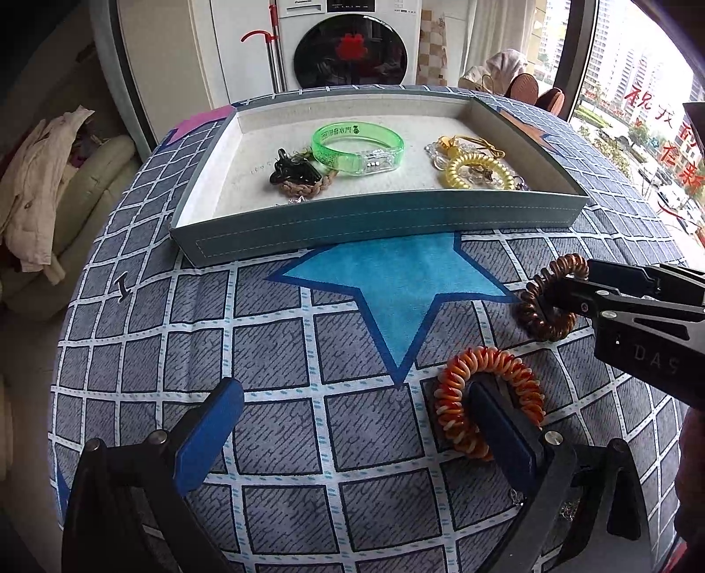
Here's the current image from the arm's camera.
- The grey-blue tray at pixel 375,216 vs the spot at 551,158: is the first one nearer the camera?
- Yes
- Checking: how far is the spot at 454,352 from my camera right now? Tell me briefly.
- 12.3 centimetres or so.
- From the camera, how far is the spot at 452,506? Tell me briefly.
- Estimated at 8.5 centimetres.
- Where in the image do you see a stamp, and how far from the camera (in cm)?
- There isn't a stamp in this view.
